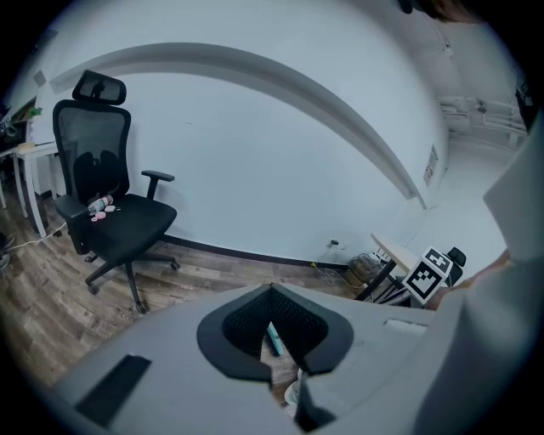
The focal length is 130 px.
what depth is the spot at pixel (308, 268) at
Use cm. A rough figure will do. Approximately 143 cm.
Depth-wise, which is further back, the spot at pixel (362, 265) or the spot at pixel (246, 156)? The spot at pixel (362, 265) is the more distant one.
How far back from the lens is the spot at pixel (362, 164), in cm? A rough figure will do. 98 cm.
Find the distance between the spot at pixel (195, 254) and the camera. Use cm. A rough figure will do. Estimated at 101 cm.
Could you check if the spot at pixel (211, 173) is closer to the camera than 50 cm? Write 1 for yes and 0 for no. 0
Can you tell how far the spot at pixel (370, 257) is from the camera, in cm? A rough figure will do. 147 cm.
